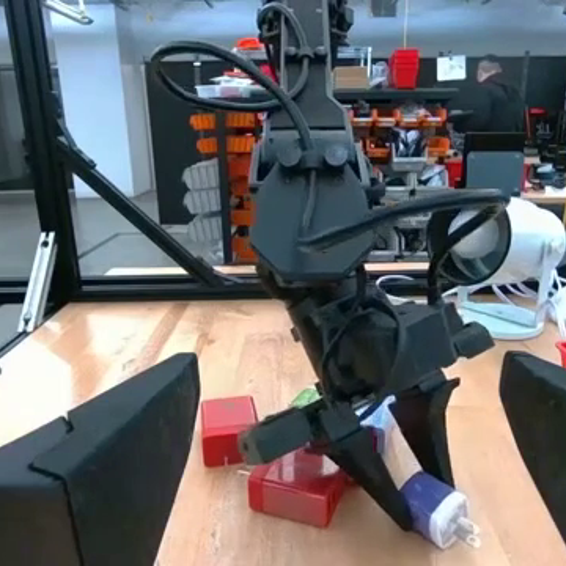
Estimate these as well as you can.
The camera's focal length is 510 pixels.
Report fingertip-to-red plug block @ 228,417 range.
About 30.7 cm
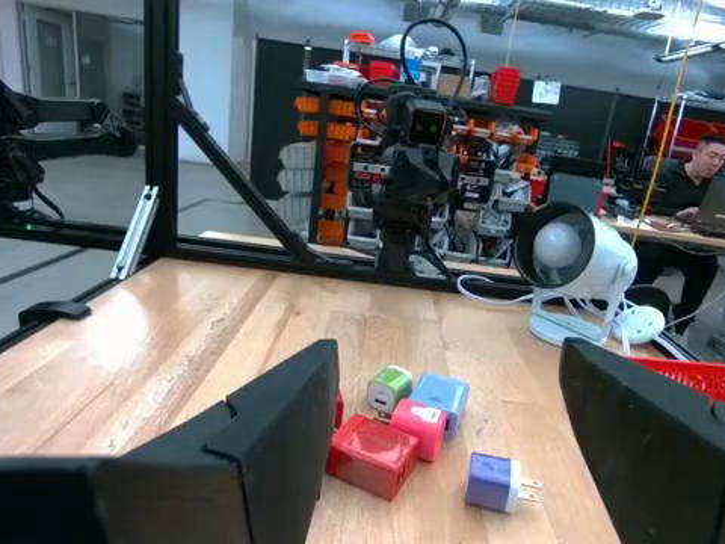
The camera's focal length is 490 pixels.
Report fingertip-to-red block @ 373,451 range.
About 25.0 cm
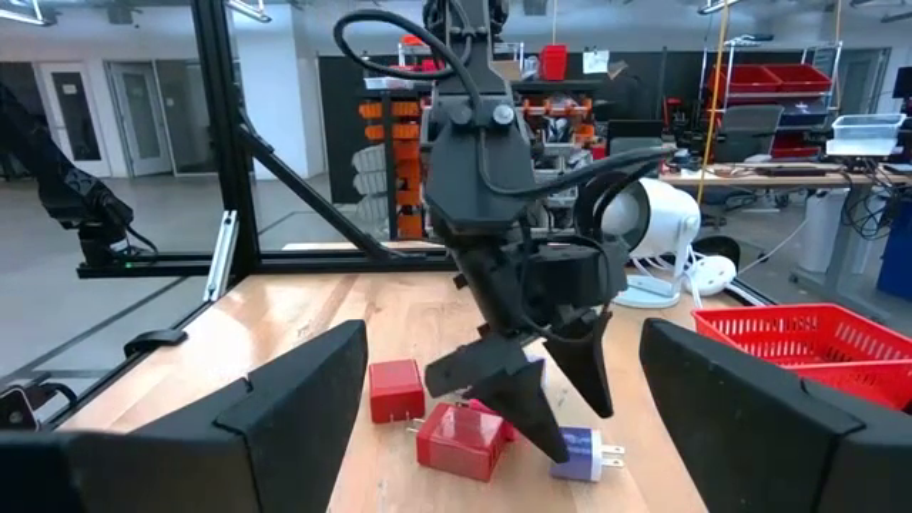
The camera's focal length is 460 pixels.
Report fingertip-to-red plug block @ 396,391 range.
About 29.4 cm
